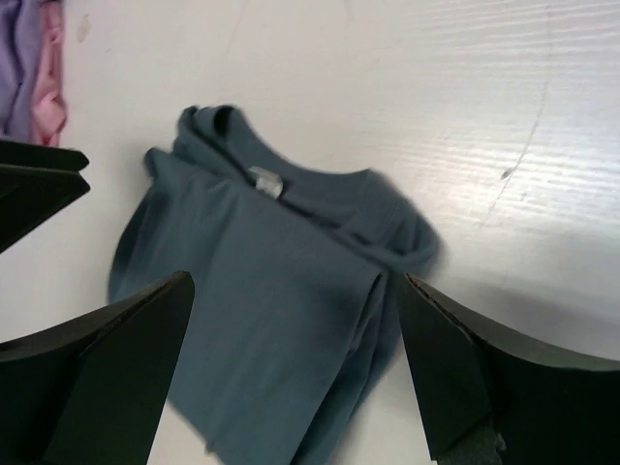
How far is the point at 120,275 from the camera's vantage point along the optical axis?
32.5 centimetres

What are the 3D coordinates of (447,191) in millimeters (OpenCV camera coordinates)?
(82, -28, 228)

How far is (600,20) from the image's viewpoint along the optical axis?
0.187 m

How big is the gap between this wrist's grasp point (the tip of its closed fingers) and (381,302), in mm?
101

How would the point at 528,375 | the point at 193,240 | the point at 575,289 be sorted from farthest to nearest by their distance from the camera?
the point at 193,240
the point at 575,289
the point at 528,375

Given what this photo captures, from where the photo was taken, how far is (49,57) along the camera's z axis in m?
0.489

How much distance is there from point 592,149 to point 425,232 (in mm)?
93

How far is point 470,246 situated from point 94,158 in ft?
1.440

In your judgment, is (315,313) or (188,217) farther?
(188,217)

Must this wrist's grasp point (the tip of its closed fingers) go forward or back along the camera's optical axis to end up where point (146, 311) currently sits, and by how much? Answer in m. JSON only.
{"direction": "back", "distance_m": 0.042}

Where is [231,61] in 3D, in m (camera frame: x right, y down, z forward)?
(-0.069, -0.153, 0.327)

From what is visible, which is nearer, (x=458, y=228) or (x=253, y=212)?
(x=458, y=228)

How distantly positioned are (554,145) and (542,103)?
0.024 m

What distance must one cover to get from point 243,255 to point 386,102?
0.140m

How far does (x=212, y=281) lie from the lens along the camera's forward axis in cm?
28.0

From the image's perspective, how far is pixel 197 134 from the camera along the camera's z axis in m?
0.327

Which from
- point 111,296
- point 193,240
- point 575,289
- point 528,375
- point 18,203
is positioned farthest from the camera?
point 111,296

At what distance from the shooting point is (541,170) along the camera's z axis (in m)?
0.201

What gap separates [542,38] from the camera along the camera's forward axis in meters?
0.200

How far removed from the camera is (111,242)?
1.437 ft

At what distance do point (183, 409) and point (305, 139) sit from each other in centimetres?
23.3

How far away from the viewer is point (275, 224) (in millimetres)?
248

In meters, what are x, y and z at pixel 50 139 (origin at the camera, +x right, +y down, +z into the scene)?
(-0.346, -0.131, 0.500)

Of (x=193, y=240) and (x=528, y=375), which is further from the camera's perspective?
(x=193, y=240)

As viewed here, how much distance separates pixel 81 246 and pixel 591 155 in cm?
52.1

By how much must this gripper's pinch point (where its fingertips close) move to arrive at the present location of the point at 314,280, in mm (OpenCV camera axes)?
(9, 8, 77)

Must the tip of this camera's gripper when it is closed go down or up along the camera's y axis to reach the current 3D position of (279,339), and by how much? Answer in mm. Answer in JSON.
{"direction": "down", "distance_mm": 48}
